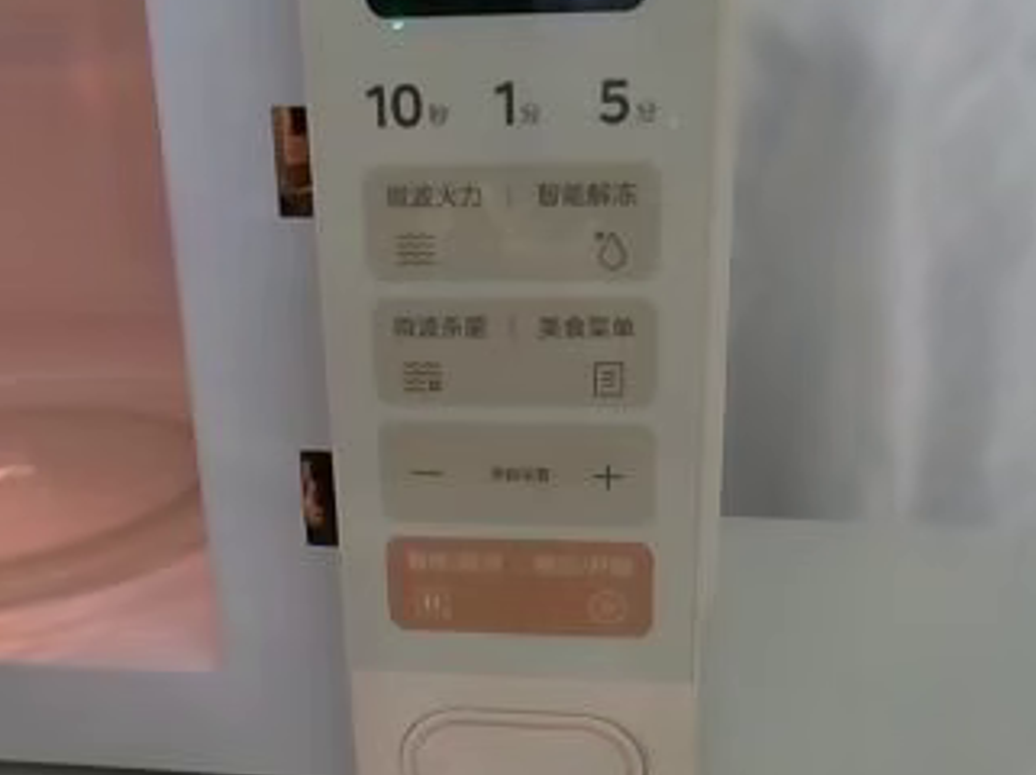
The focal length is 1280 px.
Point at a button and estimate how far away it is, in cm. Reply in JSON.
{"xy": [476, 760], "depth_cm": 30.0}
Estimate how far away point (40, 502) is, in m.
0.436
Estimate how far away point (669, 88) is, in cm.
23.8
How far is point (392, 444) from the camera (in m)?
0.272
